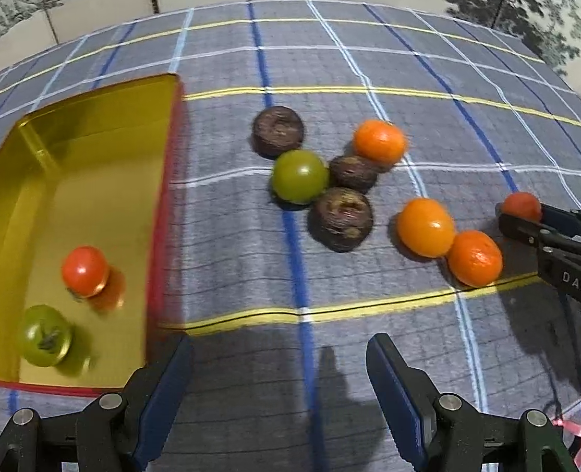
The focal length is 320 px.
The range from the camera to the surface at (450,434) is 6 cm.
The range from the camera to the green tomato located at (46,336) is 13 cm.
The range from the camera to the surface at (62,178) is 23 cm.
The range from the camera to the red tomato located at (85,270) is 16 cm.
